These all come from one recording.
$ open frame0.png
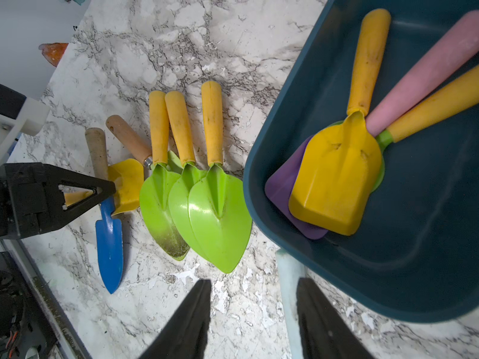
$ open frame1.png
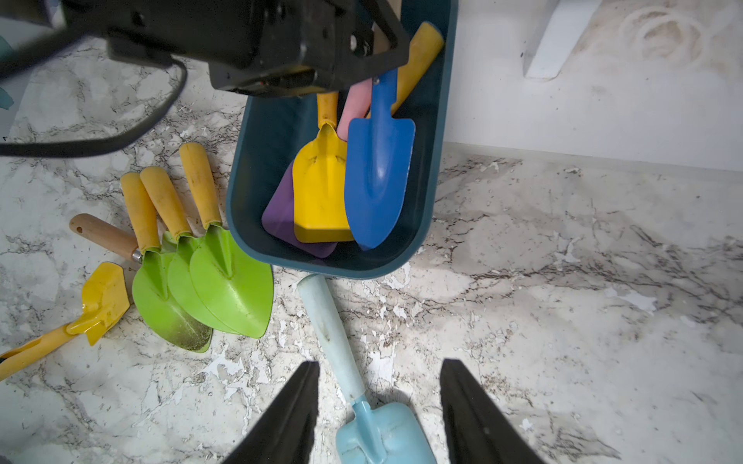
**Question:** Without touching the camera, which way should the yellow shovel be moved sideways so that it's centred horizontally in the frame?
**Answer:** right

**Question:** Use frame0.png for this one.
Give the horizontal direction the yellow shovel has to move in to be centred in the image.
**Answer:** left

